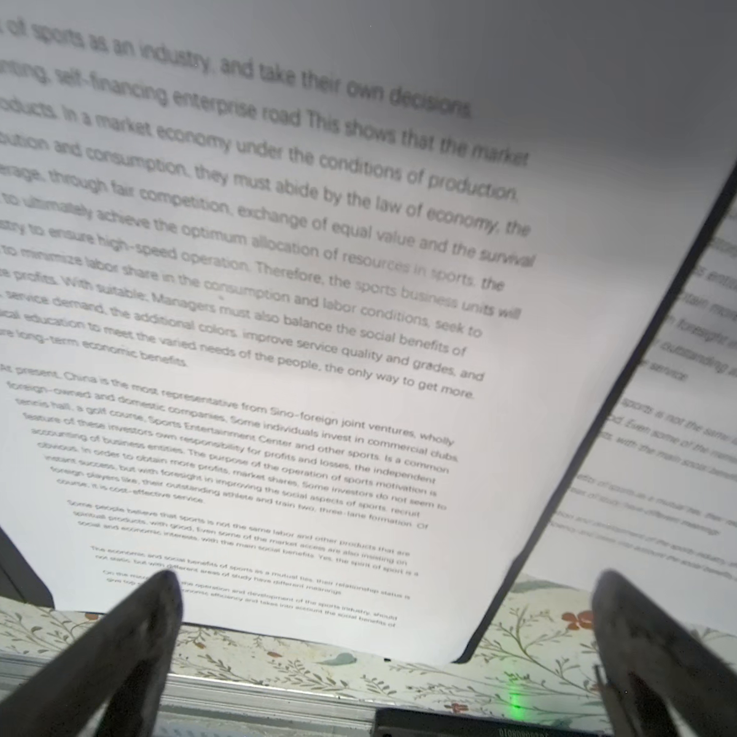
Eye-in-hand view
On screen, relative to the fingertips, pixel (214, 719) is lower.
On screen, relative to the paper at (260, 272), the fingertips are lower.
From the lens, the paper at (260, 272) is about 104 mm away.
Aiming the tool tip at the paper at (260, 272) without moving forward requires 31 mm to the left and 59 mm up.
